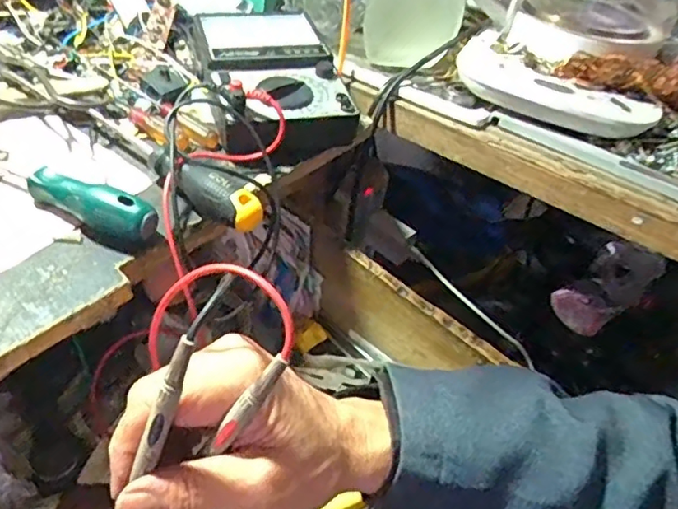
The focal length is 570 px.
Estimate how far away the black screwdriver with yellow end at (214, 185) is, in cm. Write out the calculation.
Opposite edges: (149, 163), (264, 205)
Physical span: about 8.4 cm
Span in the image = sqrt((264 - 149)^2 + (205 - 163)^2) = 122 px
Distance from the camera = focal length * physical span / span in the image = 570 * 8.4 / 122 = 39.2 cm
